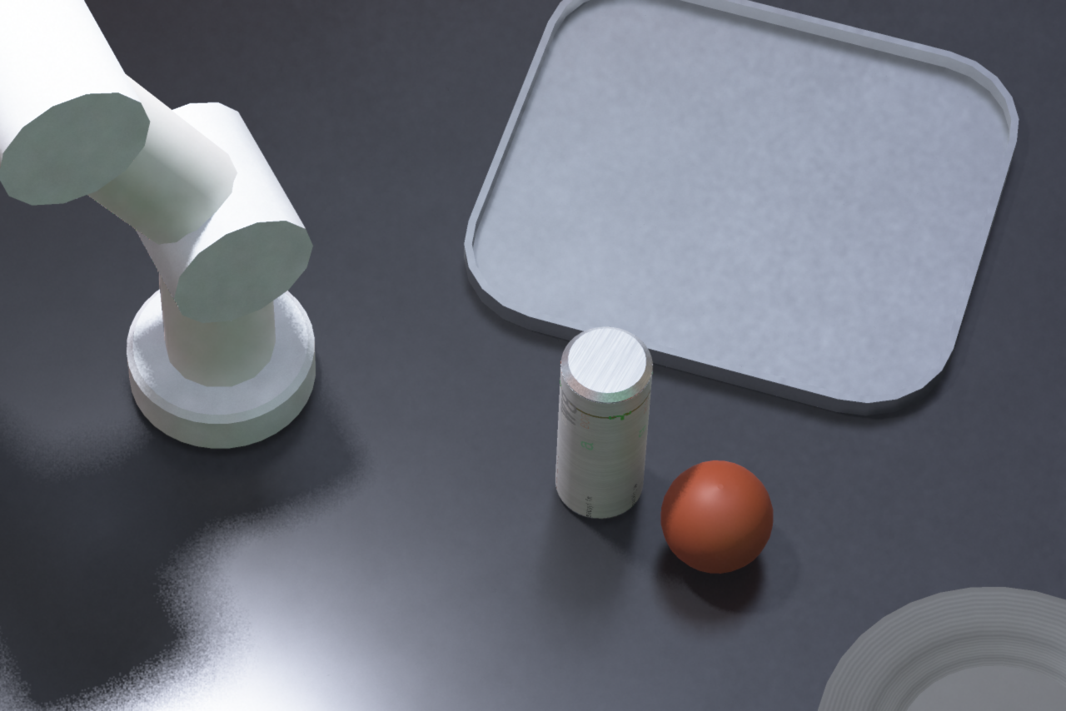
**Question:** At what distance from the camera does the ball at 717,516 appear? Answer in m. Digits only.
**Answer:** 2.3

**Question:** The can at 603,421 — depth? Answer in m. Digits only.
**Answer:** 2.3

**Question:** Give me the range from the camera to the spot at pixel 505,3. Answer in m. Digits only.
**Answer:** 2.6

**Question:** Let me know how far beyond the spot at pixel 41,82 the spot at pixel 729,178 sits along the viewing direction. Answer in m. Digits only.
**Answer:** 0.4

